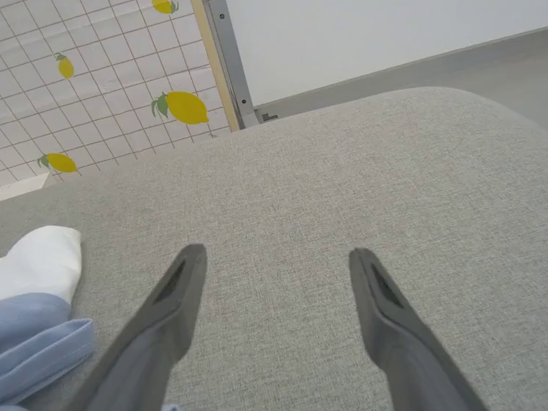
Estimate the real-world distance between point (162, 158) and point (278, 343).
Answer: 10.2 inches
If I'm looking through this camera, how far away is point (23, 180)?
Answer: 34.2 inches
What distance is point (257, 209) from the camera at?
Answer: 10.8 inches
Does point (278, 343) sit beyond the 12 inches mark from the camera? Reply YES or NO.
Answer: NO
Do you think point (267, 76) or point (162, 158) is closer to the camera?
Answer: Point (162, 158)
What is the distance between the camera and point (113, 188)?
Answer: 13.7 inches
i need the depth for point (69, 26)
Answer: 27.3 inches
Any idea how far point (23, 180) is from point (267, 76)?
Answer: 26.8 inches
